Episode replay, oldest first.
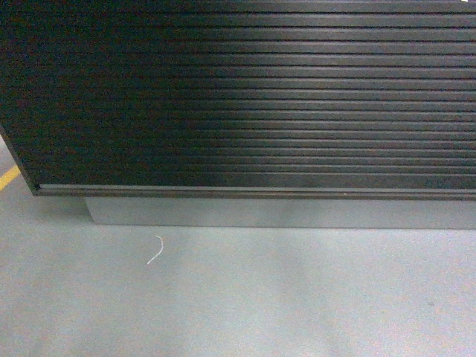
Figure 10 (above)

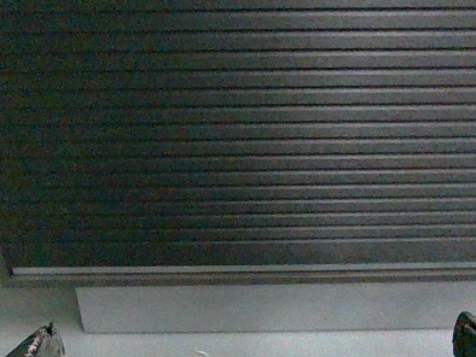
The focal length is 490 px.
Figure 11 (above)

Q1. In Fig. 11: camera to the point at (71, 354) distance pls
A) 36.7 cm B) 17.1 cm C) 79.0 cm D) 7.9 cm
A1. C

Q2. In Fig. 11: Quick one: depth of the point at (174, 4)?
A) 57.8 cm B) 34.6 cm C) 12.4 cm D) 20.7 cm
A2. A

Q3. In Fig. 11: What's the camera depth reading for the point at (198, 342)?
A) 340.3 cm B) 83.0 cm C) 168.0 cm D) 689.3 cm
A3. B

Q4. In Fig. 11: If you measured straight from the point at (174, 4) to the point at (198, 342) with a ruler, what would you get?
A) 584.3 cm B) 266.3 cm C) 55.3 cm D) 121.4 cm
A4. C

